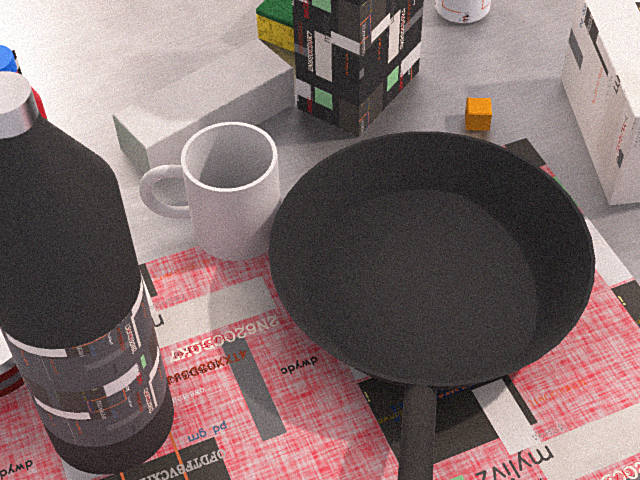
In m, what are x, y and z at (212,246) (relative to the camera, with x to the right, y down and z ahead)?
(-0.084, 0.005, 0.827)

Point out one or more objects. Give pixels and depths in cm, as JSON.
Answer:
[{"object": "block", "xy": [204, 103], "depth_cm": 88.8}, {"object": "mug", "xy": [219, 210], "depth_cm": 78.8}]

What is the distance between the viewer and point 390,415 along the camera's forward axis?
74.4 centimetres

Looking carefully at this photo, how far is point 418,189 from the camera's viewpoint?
872 mm

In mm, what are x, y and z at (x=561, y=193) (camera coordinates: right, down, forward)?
(186, -36, 813)

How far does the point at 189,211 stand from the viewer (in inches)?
32.89

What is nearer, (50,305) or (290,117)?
(50,305)

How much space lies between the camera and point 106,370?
2.061 feet

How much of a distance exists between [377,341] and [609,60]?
0.945 ft

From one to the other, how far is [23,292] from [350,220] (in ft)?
1.144

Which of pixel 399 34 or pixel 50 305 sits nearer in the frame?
pixel 50 305

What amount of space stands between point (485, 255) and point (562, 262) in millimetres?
60

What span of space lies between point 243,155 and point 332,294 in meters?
0.134

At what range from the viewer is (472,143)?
0.851 metres

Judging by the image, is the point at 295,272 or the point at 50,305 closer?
the point at 50,305

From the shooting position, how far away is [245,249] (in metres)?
0.824

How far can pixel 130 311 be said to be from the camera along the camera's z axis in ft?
2.017

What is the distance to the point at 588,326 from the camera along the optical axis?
31.01 inches
